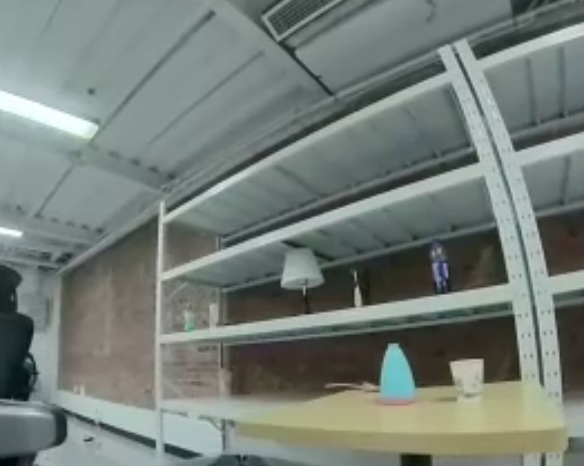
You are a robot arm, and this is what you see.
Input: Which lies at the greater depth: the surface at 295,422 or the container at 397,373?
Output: container at 397,373
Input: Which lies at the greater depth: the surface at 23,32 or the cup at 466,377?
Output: surface at 23,32
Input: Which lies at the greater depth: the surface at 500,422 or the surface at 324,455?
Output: surface at 324,455
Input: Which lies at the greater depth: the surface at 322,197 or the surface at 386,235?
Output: surface at 322,197
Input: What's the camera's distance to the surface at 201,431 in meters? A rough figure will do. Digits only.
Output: 2.3
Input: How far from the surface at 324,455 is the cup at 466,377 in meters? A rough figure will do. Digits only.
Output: 1.6
